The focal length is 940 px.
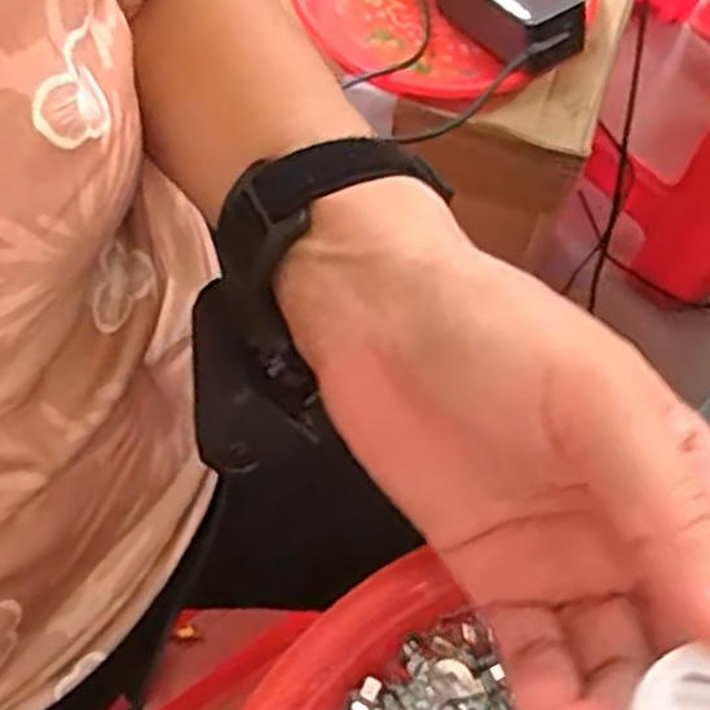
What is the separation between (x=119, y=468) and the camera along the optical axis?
0.326 m

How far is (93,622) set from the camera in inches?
13.89

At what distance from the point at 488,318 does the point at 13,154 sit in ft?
0.439

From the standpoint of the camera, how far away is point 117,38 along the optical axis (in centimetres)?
28.8

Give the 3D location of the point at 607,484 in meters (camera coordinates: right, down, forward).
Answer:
(0.051, 0.026, 0.191)

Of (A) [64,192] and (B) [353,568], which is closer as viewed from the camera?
(A) [64,192]

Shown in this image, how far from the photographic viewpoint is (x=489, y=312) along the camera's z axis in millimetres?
207

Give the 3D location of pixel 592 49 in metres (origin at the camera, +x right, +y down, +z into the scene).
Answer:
(0.182, -0.234, 0.720)

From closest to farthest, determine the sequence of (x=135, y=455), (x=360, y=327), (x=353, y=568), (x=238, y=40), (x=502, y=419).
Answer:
(x=502, y=419) < (x=360, y=327) < (x=238, y=40) < (x=135, y=455) < (x=353, y=568)

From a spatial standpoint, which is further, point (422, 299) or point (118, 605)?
point (118, 605)

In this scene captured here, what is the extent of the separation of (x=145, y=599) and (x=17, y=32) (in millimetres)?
224

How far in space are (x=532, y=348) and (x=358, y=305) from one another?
0.049 meters

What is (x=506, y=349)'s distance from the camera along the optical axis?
7.99 inches

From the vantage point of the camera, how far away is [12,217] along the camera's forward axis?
0.826 ft

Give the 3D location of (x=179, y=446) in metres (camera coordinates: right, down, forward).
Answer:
(-0.066, 0.034, 0.349)

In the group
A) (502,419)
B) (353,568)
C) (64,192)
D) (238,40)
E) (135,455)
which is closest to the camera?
(502,419)

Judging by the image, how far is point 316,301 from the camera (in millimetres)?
243

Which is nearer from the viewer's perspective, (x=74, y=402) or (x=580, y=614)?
(x=580, y=614)

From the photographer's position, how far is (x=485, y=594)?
234mm

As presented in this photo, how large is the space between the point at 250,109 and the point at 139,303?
0.085 meters

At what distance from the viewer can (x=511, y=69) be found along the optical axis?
0.675m

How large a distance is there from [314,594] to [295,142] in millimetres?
347

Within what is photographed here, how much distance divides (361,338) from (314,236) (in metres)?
0.036
